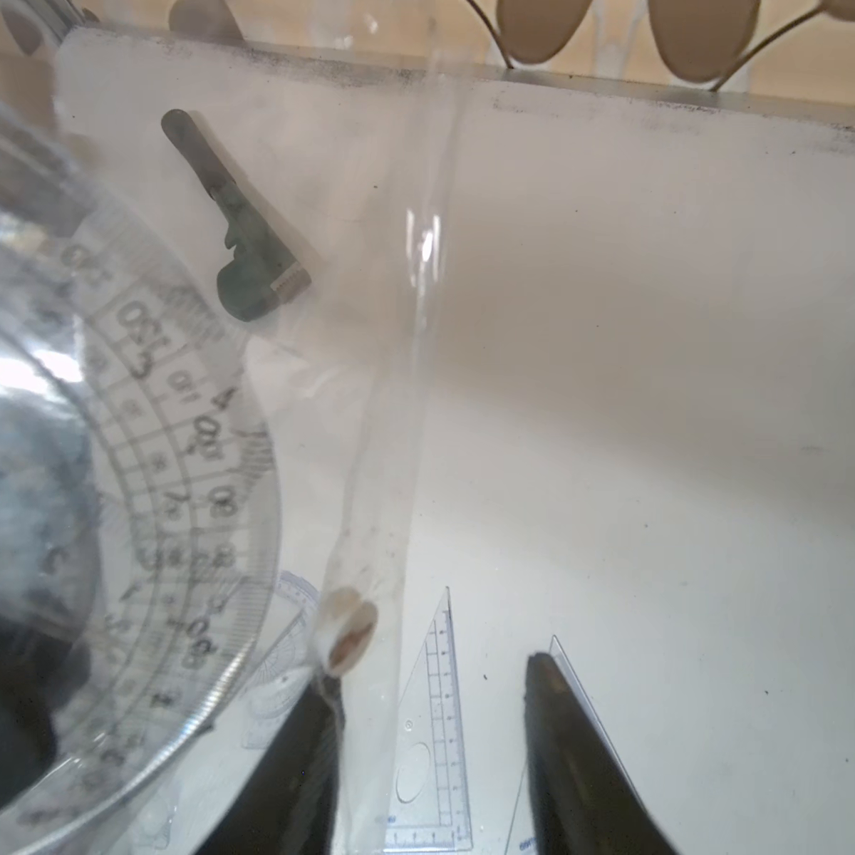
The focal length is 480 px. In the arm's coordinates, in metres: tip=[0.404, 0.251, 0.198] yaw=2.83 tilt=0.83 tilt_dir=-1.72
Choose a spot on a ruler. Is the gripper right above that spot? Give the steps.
Ruler: pixel (429, 803)
Going straight down, the gripper lands at: (483, 640)
Offset right in the picture ~ -0.031 m
Offset up in the picture ~ -0.073 m
Picture right, in the arm's axes = (cos(yaw), sin(yaw)) = (cos(2.83), sin(2.83)) = (-0.952, 0.307)
Picture up, in the arm's axes = (-sin(yaw), cos(yaw)) = (-0.307, -0.952)
Move = offset right * picture right + offset up * picture up = -0.031 * (-0.952, 0.307) + (-0.073) * (-0.307, -0.952) = (0.052, 0.060) m
Goal = tip + move = (0.404, 0.251) + (0.052, 0.060) = (0.456, 0.311) m
Length of the move = sqrt(0.052**2 + 0.060**2) = 0.079 m
Lined up (within 0.02 m)? 0.079 >= 0.02, so no
